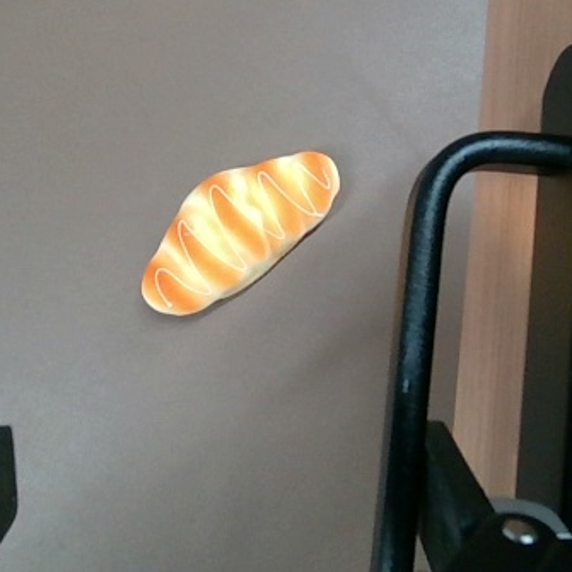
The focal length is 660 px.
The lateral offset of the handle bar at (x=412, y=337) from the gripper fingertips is 4.5 cm right.
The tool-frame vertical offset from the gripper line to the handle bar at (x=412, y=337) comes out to 2.6 cm up.
